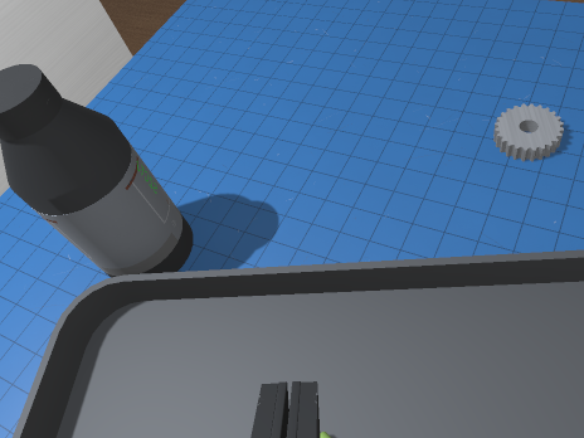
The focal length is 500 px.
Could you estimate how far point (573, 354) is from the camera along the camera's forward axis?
0.201m

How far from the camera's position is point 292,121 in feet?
1.092

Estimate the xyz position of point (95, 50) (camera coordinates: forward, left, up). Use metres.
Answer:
(0.631, 0.237, 0.204)

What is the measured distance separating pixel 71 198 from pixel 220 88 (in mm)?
180

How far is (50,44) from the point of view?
58.3 centimetres

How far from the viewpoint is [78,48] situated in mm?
612

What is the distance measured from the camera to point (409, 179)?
0.281 metres

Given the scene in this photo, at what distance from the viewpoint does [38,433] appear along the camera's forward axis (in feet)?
0.756

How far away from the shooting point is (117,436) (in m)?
0.233

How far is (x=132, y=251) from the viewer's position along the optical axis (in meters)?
0.256

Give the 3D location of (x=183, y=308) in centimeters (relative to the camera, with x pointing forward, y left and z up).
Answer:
(26.4, 5.6, -4.7)
